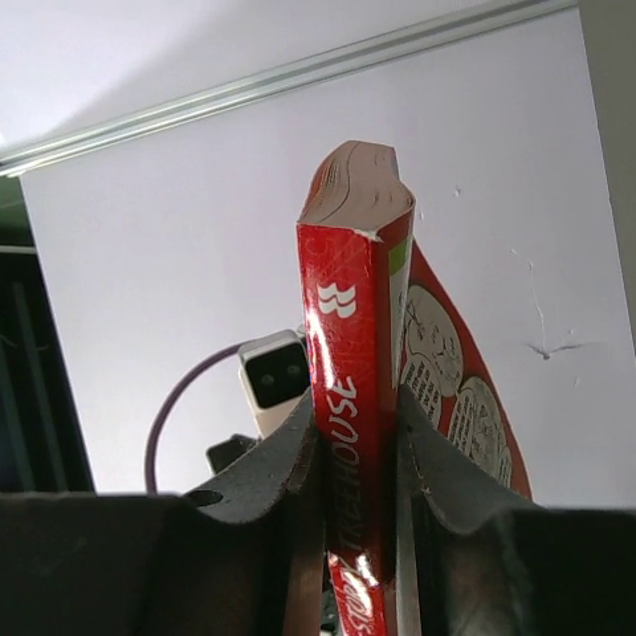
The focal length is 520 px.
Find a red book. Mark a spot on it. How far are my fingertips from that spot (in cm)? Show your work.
Where the fingertips would meet: at (361, 393), depth ≈ 14.9 cm
Red book: at (355, 224), depth ≈ 9.6 cm
Forward = object depth - fingertip depth = 9.6 - 14.9 = -5.3 cm
Right of the fingertips ≈ 0.0 cm
Down from the fingertips ≈ -3.8 cm
Straight-line distance = sqrt(forward^2 + right^2 + down^2) = sqrt((-5.3)^2 + 0.0^2 + (-3.8)^2) = 6.5 cm
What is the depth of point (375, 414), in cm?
11.0
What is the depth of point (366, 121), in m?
0.746
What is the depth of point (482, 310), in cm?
75.1
